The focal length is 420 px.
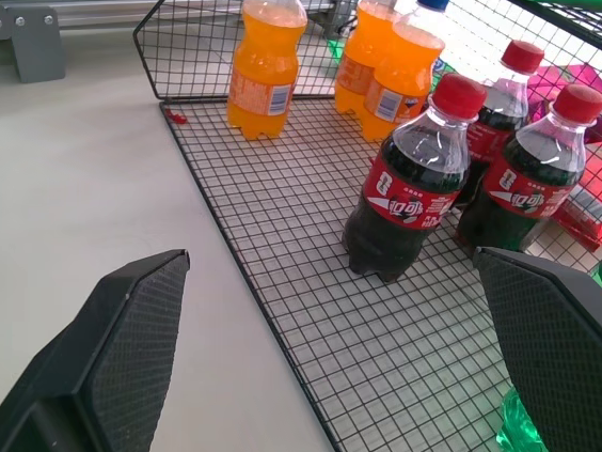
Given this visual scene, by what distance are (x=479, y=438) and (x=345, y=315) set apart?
0.113 meters

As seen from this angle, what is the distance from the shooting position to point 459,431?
10.04 inches

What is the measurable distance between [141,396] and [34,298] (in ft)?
0.737

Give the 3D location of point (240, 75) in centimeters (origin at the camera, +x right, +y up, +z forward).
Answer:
(-5.5, 13.8, 38.8)

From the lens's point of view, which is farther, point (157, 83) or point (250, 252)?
point (157, 83)

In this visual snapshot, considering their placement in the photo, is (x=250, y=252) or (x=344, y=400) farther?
(x=250, y=252)

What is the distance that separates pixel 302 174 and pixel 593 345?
0.358m

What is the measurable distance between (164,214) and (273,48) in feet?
0.566

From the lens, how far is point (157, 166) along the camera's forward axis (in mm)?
366

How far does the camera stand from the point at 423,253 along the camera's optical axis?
37.3cm

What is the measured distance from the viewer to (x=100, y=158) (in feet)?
1.166

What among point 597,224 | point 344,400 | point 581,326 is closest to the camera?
point 581,326

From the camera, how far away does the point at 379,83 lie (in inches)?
17.25

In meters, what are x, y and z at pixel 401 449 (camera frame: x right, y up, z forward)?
(0.058, -0.129, 0.239)

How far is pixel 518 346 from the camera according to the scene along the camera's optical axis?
0.083 meters

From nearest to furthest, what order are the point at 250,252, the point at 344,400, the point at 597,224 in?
the point at 344,400 → the point at 250,252 → the point at 597,224

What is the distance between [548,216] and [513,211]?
1.17 inches

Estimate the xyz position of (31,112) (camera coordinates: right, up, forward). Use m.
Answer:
(-0.244, 0.103, 0.377)

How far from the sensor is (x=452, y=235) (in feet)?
1.297

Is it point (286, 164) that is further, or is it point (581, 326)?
point (286, 164)

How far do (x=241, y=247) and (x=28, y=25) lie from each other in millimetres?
287

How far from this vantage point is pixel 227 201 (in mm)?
356

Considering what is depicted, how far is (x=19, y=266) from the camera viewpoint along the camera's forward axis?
10.40 inches
